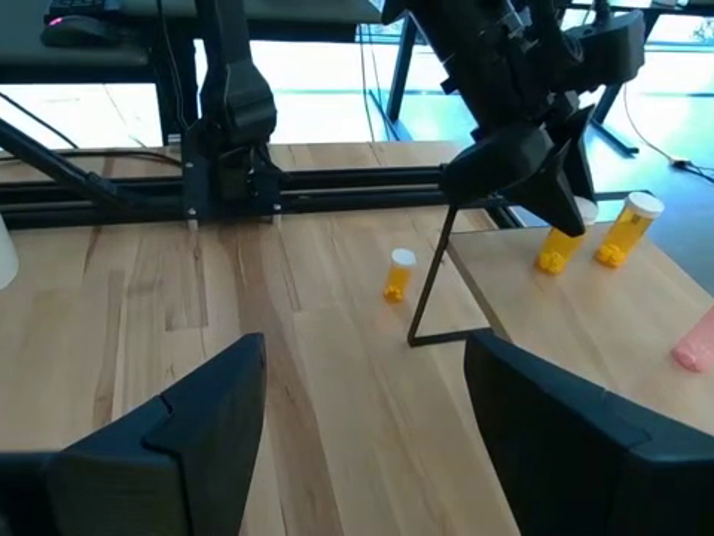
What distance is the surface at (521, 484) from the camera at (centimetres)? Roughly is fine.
around 8 centimetres

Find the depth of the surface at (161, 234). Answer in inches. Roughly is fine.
around 23 inches

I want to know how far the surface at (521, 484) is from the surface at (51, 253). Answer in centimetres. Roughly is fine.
around 58 centimetres

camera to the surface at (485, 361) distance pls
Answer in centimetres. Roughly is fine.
around 10 centimetres

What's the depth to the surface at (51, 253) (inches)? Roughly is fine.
around 21 inches

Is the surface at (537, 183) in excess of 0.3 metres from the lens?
yes

